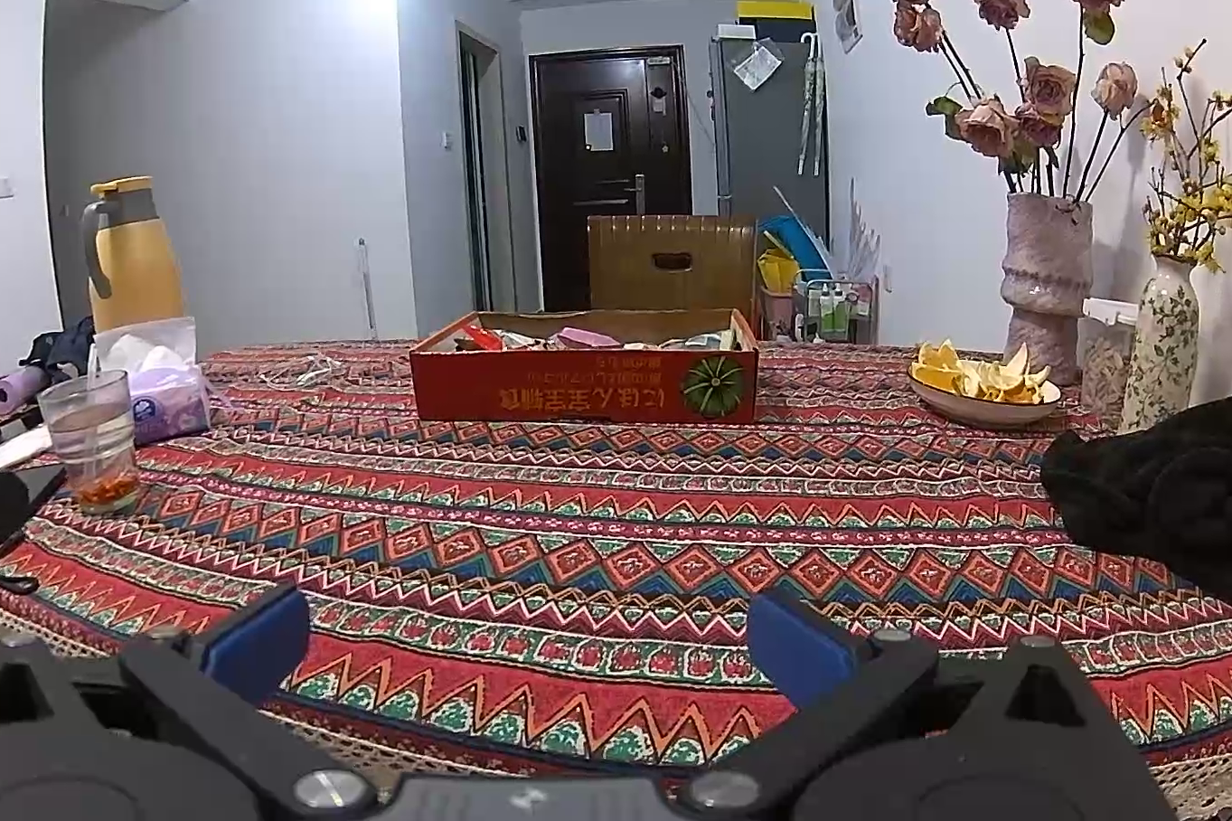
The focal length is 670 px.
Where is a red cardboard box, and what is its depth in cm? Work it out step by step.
Pixel: (531, 382)
Edge pixels: (410, 366), (757, 366)
Apparent size = 757 - 410 = 347 px
Real size: about 32.4 cm
Depth = focal length * real size / apparent size = 670 * 32.4 / 347 = 62.6 cm
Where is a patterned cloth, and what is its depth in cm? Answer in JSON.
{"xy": [531, 599], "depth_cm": 35.4}
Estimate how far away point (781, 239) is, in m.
2.779
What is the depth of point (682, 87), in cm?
443.4
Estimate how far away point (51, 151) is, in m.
3.458
